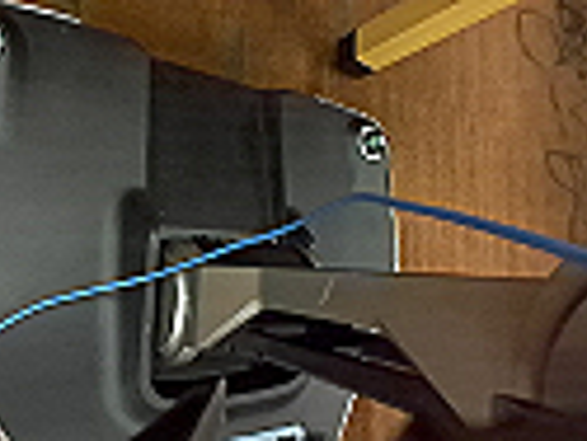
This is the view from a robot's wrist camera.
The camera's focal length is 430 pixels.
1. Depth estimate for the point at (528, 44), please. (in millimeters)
1595 millimeters
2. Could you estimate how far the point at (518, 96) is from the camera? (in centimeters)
154.6 centimeters
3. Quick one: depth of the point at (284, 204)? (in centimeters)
58.1 centimeters
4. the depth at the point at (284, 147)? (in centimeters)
59.7 centimeters
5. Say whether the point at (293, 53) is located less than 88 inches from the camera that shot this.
Yes
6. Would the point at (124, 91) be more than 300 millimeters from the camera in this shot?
Yes
